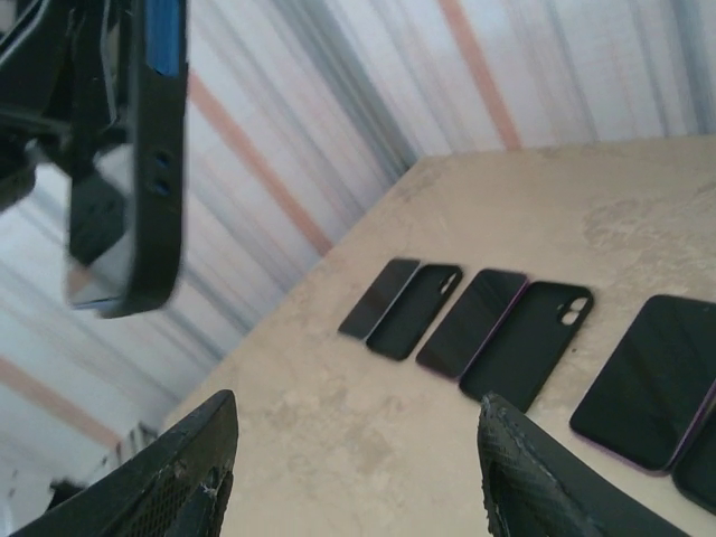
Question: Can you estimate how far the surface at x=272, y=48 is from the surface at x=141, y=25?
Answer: 807 millimeters.

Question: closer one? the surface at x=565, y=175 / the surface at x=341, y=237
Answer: The surface at x=565, y=175.

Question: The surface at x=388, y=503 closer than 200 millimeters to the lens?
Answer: No.

